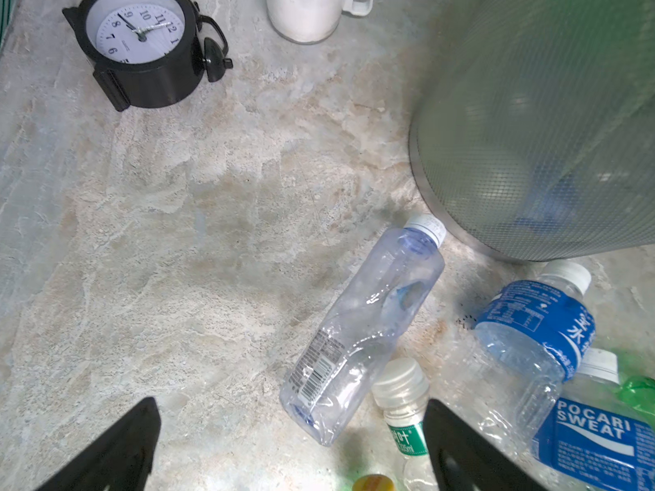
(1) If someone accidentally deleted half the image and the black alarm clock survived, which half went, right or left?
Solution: right
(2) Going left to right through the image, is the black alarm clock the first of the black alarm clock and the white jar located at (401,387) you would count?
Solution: yes
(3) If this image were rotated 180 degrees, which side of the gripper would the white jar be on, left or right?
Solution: left
